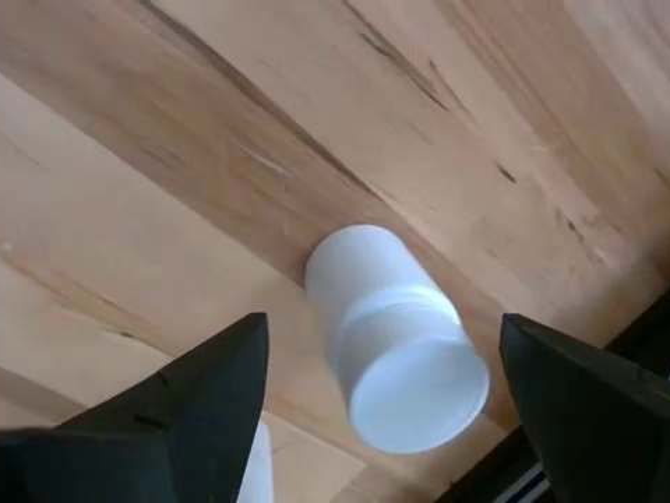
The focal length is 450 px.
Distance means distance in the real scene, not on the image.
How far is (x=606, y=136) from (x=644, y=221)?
4.4cm

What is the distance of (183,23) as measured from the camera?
12.8 cm

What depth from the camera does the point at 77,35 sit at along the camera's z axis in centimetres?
12.5

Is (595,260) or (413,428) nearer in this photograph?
(413,428)

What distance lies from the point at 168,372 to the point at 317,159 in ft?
0.300

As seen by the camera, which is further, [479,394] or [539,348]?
[479,394]

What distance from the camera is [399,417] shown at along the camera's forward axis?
0.357 ft

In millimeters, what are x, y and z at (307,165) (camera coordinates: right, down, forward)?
(-9, -28, 150)

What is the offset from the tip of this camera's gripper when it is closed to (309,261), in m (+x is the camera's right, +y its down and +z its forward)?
(-0.022, -0.016, 0.053)

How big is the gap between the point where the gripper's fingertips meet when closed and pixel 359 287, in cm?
2.1

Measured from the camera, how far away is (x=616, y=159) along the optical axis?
17.0cm

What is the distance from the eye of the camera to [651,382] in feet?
0.229

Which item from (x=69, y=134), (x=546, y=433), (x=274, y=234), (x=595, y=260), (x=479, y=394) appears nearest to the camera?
(x=546, y=433)

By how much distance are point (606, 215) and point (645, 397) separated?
0.135 meters

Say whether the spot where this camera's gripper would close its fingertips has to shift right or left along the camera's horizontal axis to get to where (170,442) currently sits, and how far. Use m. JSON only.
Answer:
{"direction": "left", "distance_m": 0.035}

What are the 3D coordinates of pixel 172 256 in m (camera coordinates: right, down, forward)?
(-0.054, 0.002, 0.153)

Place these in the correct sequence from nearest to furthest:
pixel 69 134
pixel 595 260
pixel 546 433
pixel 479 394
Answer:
pixel 546 433 → pixel 479 394 → pixel 69 134 → pixel 595 260

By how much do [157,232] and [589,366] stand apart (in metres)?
0.127

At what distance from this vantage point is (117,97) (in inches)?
5.21

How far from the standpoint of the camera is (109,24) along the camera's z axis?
0.125m

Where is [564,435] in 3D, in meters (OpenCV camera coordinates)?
(0.041, 0.033, 0.080)

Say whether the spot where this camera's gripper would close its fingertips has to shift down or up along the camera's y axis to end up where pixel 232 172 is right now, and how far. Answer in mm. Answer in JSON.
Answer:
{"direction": "up", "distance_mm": 44}

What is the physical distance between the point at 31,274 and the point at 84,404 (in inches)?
2.10

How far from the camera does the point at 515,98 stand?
154 millimetres

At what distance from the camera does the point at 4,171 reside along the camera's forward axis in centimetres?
13.5

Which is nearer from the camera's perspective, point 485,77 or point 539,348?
point 539,348

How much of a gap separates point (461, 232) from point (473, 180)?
0.020 m
